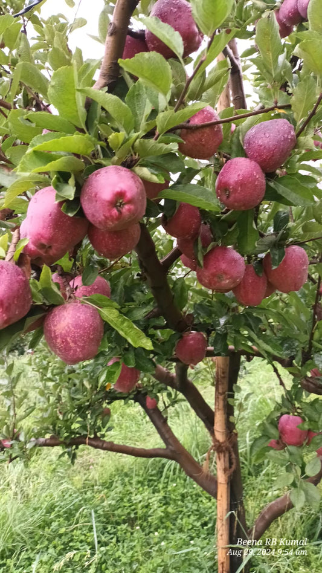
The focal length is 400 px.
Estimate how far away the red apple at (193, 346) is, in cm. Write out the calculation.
Endpoints: (191, 331), (191, 365)
Physical size ≈ 7.4 cm
Size in the image = 365 − 331 = 34 px
Depth = focal length × physical size ÷ size in the image = 400 × 7.4 ÷ 34 = 87.1 cm
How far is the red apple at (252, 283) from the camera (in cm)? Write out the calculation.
Endpoints: (263, 273), (244, 306)
Physical size ≈ 6.5 cm
Size in the image = √((263 − 244)² + (306 − 273)²) = 38 px
Depth = focal length × physical size ÷ size in the image = 400 × 6.5 ÷ 38 = 68.4 cm
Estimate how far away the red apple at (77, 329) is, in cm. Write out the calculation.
Endpoints: (74, 301), (74, 364)
Physical size ≈ 7.5 cm
Size in the image = 364 − 301 = 63 px
Depth = focal length × physical size ÷ size in the image = 400 × 7.5 ÷ 63 = 47.6 cm
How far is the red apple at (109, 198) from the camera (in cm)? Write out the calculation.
Endpoints: (80, 198), (146, 198)
Physical size ≈ 6.6 cm
Size in the image = 146 − 80 = 66 px
Depth = focal length × physical size ÷ size in the image = 400 × 6.6 ÷ 66 = 40.0 cm
